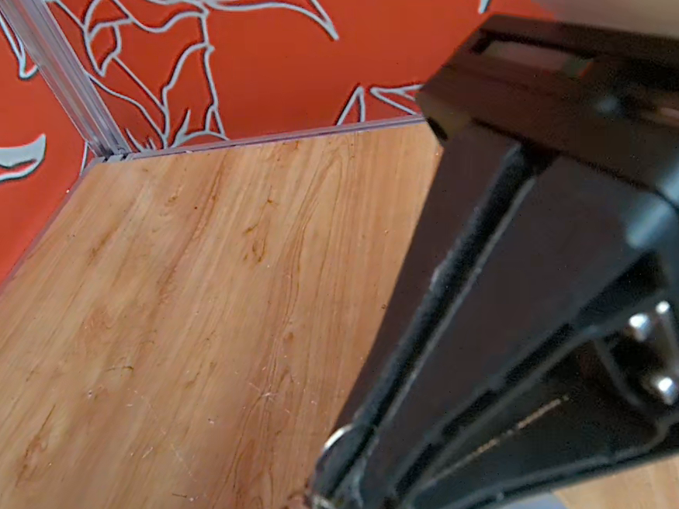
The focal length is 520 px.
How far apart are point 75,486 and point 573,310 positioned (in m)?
0.398

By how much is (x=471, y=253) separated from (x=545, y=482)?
0.163ft

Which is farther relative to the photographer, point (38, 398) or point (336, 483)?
point (38, 398)

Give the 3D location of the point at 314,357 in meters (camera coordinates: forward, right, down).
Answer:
(0.395, -0.018, 0.072)

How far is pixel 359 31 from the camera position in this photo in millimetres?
597

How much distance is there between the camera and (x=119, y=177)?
2.127 feet

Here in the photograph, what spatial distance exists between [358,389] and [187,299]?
395 millimetres

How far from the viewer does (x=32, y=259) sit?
0.576 meters

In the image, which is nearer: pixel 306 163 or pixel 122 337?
pixel 122 337

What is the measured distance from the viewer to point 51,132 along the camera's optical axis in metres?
0.669

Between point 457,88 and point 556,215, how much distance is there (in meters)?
0.045

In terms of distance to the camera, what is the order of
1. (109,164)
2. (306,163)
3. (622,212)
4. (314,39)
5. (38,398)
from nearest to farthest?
(622,212) < (38,398) < (306,163) < (314,39) < (109,164)

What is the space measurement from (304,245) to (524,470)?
1.265 ft

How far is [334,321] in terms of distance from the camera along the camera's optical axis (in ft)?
1.354

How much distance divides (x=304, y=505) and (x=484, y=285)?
0.176 ft

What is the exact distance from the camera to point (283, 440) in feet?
1.166

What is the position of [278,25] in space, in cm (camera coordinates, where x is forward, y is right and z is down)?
(60.7, -7.0, -24.9)

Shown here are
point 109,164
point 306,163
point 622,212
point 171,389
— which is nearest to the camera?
point 622,212

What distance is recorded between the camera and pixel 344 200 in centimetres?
50.9

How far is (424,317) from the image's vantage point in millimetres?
97

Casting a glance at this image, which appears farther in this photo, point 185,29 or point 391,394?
point 185,29

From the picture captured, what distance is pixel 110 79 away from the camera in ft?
2.267

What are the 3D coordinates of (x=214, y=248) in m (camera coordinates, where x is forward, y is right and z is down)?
(0.509, -0.121, -0.006)
